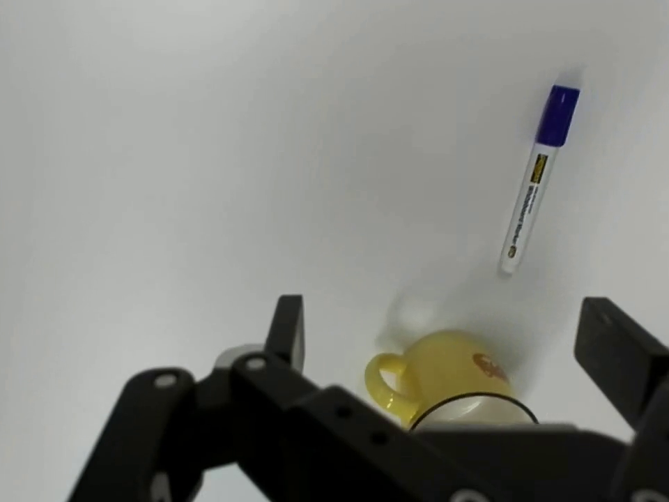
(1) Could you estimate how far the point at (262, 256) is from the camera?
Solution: approx. 38.0 centimetres
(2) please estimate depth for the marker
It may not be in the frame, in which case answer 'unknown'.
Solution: approx. 35.0 centimetres
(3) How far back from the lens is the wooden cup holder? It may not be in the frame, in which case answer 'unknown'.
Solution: unknown
